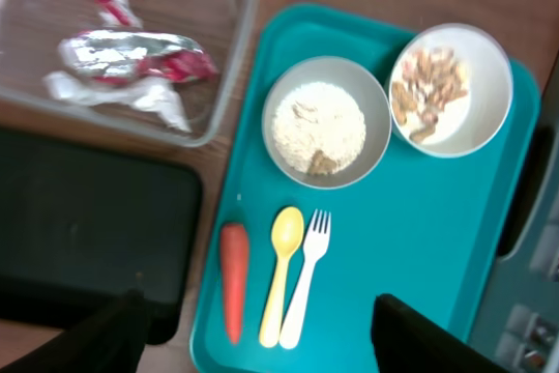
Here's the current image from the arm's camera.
The TCP, moving up or down in the tool frame to center on the red-and-silver wrapper seen at [111, 56], needs to go 0.05m up.
Relative to the gripper, the red-and-silver wrapper seen at [111, 56] is on the left.
The approach-axis offset between the TCP and the red-and-silver wrapper seen at [111, 56] is 0.24m.
